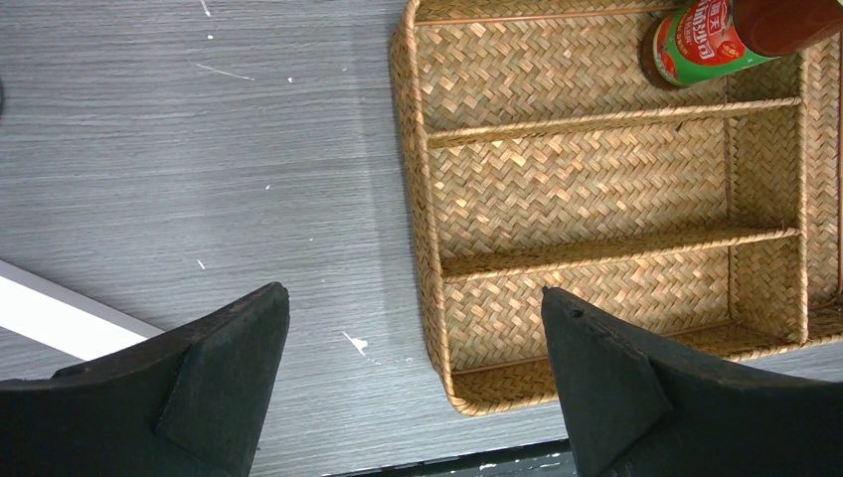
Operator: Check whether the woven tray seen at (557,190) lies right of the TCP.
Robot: yes
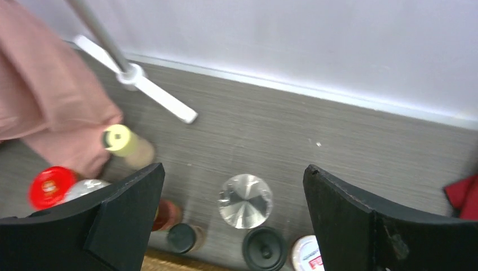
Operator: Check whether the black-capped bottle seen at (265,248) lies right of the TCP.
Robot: yes
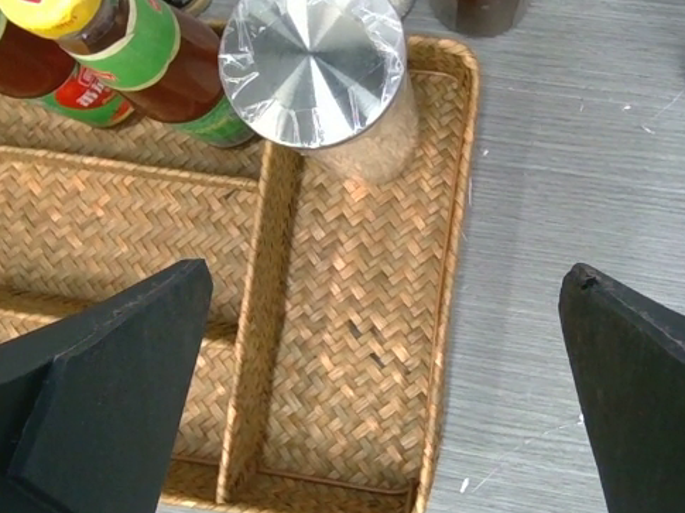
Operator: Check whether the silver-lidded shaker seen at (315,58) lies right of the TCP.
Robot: no
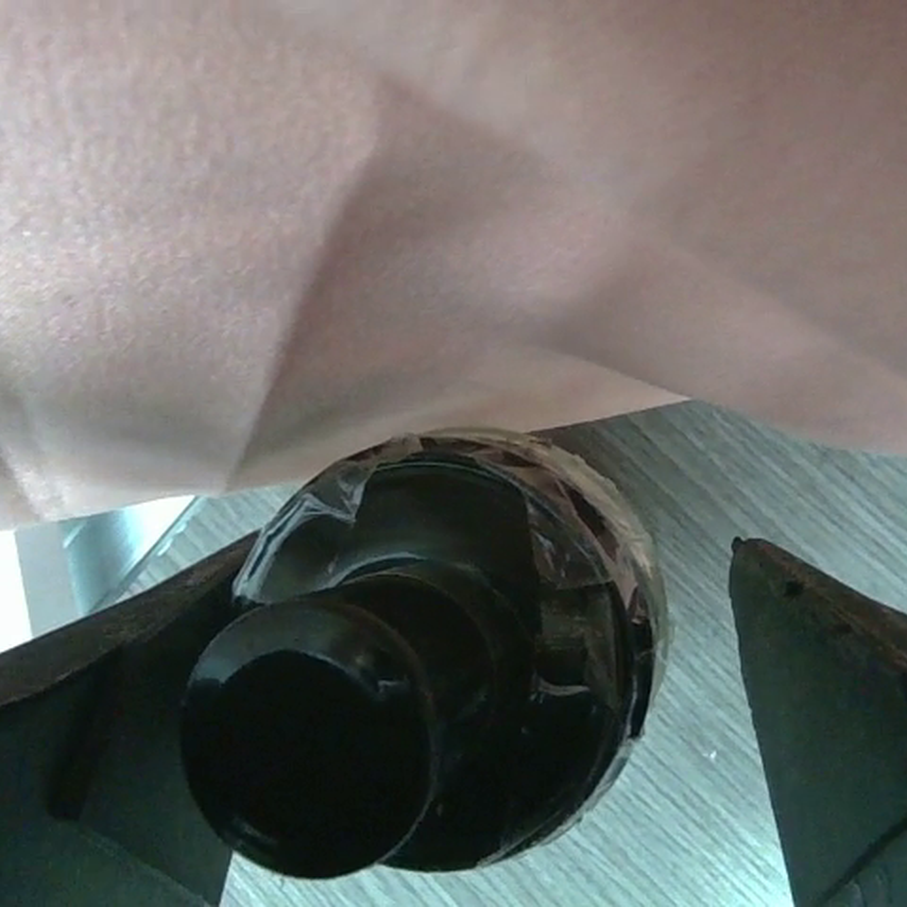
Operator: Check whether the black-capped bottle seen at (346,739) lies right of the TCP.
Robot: no
